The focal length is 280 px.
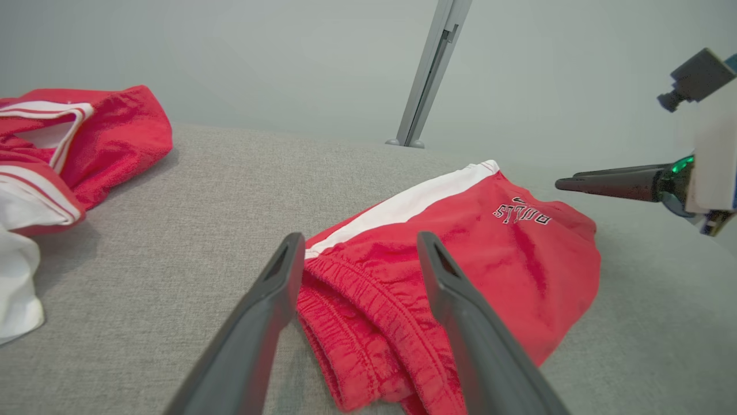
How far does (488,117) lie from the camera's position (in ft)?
2.38

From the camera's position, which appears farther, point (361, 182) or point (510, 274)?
point (361, 182)

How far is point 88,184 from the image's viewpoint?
0.20m

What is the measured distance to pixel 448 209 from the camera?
26.9cm

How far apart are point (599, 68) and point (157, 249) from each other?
945 millimetres

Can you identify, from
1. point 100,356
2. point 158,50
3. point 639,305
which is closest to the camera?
point 100,356

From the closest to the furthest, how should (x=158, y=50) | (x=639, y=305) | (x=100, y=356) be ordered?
1. (x=100, y=356)
2. (x=639, y=305)
3. (x=158, y=50)

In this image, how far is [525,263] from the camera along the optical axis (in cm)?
22.9

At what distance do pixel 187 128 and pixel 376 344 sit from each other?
1.089 feet

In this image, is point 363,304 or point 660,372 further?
point 660,372

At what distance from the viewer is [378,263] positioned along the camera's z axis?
181 mm

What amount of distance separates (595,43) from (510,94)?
0.695 feet

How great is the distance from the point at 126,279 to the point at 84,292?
0.02 m

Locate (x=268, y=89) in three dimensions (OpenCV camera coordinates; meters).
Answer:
(-0.206, -0.275, 0.586)

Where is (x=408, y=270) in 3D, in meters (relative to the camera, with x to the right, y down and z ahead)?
(0.025, 0.031, 0.174)

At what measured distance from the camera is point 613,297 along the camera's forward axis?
0.26m

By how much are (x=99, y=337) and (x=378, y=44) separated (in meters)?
0.62

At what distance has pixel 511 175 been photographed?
0.41 meters

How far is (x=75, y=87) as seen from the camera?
511 millimetres

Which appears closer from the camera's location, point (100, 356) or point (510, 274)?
point (100, 356)

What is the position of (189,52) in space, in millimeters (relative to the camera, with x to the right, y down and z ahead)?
(-333, -317, 514)

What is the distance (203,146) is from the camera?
11.88 inches

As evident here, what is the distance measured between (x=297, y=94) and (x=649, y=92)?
92.9 cm
